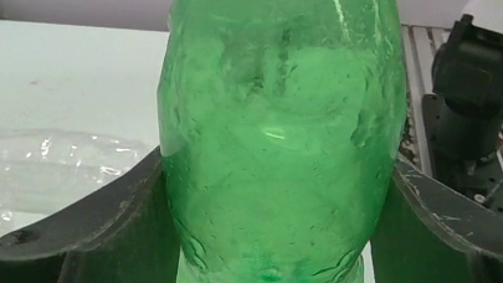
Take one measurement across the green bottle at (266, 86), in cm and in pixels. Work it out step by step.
True size ≈ 5.4 cm
Edges: (160, 86), (405, 86)
Size in the image = 405 − 160 = 245 px
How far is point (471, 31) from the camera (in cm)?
44.3
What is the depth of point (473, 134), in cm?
48.2
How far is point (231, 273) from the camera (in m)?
0.114
